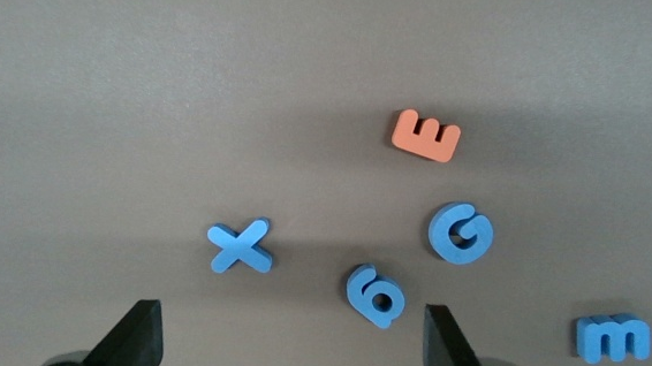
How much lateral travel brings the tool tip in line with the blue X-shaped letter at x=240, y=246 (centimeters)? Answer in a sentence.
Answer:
To line the gripper up with the blue X-shaped letter at x=240, y=246, it needs to move 3.3 centimeters left.
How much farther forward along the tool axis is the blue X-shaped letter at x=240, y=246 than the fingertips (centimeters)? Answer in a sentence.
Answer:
Moving straight along its axis, the tool tip reaches the level of the blue X-shaped letter at x=240, y=246 after 7.4 centimeters.
